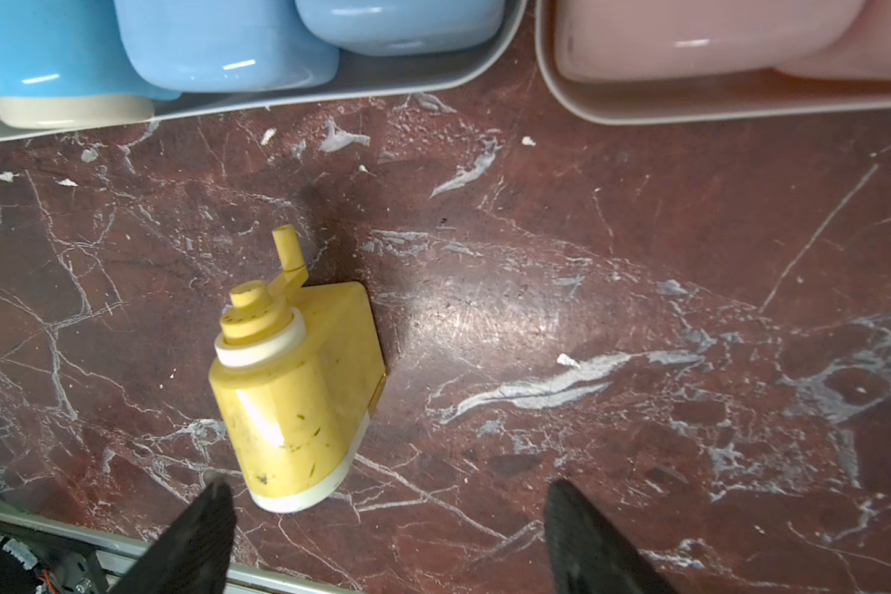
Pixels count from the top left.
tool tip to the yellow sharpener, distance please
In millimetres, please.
It measures 69 mm.
